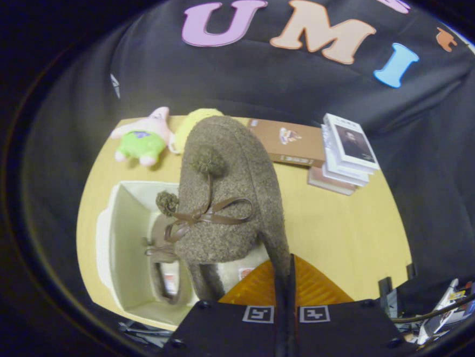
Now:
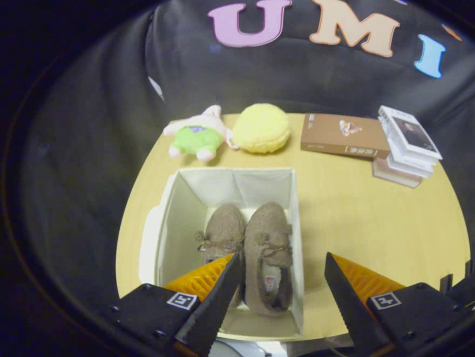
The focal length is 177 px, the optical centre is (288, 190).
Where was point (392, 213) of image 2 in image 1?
[323, 220]
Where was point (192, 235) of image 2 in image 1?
[138, 240]
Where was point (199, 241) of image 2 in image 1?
[145, 246]
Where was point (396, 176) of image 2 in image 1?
[330, 184]
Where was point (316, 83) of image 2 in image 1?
[266, 87]
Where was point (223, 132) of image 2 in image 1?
[166, 137]
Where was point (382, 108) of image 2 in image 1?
[327, 116]
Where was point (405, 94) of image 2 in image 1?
[356, 102]
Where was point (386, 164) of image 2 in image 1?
[321, 173]
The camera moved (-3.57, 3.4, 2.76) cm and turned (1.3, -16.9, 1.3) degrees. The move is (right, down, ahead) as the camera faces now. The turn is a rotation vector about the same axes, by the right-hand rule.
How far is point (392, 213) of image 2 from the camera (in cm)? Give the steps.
In image 1: (323, 220)
Lens distortion: too large to triangulate
Depth by eye ≈ 41.2 cm
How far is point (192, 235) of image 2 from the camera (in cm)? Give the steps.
In image 1: (138, 240)
Lens distortion: too large to triangulate
Depth by eye ≈ 29.3 cm
